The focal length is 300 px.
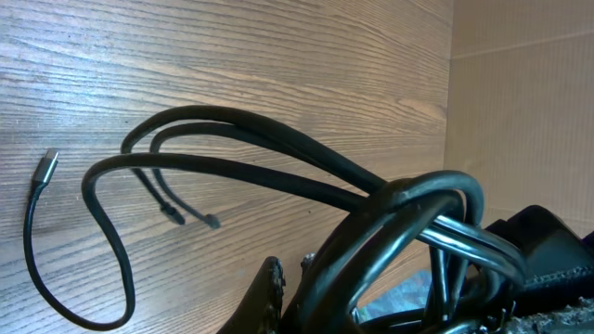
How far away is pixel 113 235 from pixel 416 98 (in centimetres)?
63.4

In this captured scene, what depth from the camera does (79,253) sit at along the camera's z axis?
10.94 inches

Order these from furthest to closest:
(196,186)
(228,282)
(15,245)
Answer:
1. (228,282)
2. (196,186)
3. (15,245)

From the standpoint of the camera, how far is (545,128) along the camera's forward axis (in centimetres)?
64.8

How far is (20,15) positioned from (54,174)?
12.9 cm

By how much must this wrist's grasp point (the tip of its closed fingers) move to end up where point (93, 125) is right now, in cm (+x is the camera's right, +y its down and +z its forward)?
(-18.8, -7.2, 18.1)

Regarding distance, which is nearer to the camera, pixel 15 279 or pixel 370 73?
pixel 15 279

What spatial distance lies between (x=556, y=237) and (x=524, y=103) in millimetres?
681

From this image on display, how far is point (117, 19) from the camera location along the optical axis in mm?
281

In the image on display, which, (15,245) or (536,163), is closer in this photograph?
(15,245)

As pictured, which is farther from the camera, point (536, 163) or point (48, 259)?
point (536, 163)

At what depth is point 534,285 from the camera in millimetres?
128

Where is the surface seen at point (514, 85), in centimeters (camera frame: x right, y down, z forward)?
(49.6, -18.7, 68.3)

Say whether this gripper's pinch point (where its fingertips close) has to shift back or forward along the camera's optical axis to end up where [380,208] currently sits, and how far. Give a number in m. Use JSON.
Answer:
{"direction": "back", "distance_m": 0.017}

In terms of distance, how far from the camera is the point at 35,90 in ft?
0.809

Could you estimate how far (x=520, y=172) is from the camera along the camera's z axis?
688 millimetres

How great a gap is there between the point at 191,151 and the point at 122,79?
3.88 inches

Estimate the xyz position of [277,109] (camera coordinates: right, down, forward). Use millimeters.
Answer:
(-29, -81, 418)

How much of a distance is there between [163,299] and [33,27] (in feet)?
0.935

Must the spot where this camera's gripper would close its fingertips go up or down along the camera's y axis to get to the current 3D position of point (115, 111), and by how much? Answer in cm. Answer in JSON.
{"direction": "up", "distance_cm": 8.7}

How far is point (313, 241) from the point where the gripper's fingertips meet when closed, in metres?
0.409

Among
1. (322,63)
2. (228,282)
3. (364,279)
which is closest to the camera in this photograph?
(364,279)

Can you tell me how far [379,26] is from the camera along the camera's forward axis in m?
0.560

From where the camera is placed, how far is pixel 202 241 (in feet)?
1.186

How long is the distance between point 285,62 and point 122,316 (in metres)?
0.360

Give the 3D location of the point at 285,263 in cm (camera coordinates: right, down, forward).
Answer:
(-1.9, 14.6, 45.7)

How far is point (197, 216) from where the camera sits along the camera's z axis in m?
0.354
